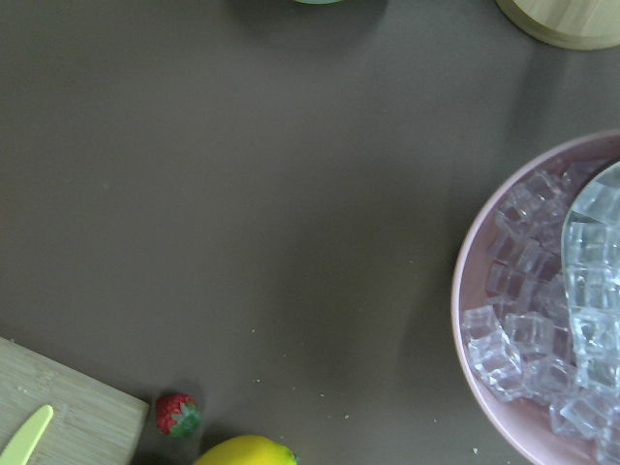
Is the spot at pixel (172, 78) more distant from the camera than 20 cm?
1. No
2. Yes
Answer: 2
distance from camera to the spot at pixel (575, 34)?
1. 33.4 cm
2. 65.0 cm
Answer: 1
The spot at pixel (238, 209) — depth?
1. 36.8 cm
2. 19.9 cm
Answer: 1
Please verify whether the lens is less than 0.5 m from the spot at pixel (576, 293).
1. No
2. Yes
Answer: 2
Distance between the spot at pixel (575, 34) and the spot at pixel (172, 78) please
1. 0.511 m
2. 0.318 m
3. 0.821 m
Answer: 2
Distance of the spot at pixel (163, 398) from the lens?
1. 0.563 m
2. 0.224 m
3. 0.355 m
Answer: 3
